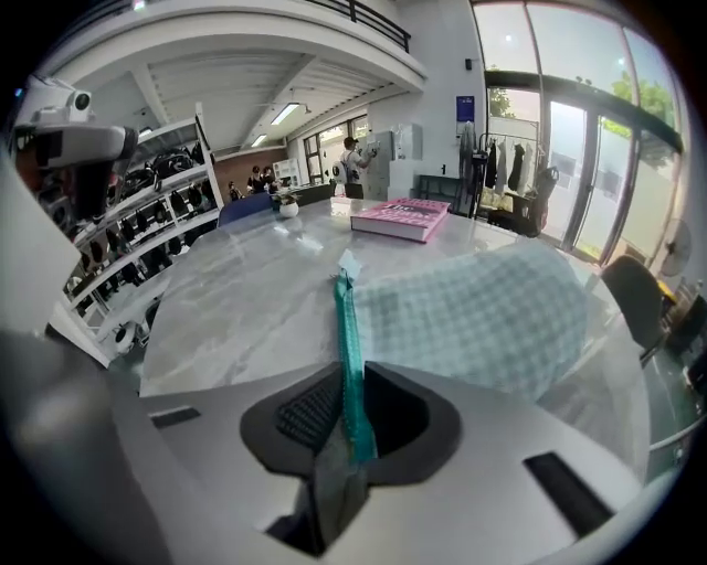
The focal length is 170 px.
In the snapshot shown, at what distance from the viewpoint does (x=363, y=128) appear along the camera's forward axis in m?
3.16

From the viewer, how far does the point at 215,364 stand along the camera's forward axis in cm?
11.8

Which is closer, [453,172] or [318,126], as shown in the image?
[453,172]

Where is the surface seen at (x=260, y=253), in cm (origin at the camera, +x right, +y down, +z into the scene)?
(-18.6, -5.0, 30.6)

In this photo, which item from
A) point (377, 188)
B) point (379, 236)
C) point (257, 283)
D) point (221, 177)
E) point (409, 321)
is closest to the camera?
point (409, 321)

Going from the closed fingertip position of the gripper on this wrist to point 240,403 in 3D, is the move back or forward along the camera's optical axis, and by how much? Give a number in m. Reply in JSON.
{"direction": "back", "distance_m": 0.062}

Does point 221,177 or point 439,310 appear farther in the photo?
point 221,177

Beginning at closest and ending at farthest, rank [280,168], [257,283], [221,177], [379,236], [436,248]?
[257,283], [436,248], [379,236], [221,177], [280,168]

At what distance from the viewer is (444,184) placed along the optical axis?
243.3 cm

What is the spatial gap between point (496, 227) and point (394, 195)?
295.7 centimetres

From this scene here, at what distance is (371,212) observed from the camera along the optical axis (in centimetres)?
34.8

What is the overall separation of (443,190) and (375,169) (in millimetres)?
1393

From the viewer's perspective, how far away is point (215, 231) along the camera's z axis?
0.56 m

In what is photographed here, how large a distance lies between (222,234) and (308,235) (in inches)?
15.92

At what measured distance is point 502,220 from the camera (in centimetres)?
161.2

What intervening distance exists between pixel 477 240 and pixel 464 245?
52 millimetres

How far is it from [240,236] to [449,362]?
0.55 meters

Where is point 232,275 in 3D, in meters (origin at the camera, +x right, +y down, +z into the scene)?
(-0.204, -0.005, 0.246)

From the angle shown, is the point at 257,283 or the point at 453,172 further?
the point at 453,172

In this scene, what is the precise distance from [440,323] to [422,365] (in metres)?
0.04

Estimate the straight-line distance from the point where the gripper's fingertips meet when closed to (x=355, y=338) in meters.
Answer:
0.03

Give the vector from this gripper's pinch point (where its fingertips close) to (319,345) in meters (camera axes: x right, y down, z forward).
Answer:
(-0.022, 0.005, 0.028)

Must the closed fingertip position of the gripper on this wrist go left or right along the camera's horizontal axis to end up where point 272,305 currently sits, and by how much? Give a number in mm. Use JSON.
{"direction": "left", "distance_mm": 87}

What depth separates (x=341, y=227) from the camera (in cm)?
37.2

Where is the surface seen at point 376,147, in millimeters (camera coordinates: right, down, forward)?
(440, -2522, 2703)

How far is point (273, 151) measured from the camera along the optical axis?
441.4 cm

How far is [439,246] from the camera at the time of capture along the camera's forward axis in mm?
262
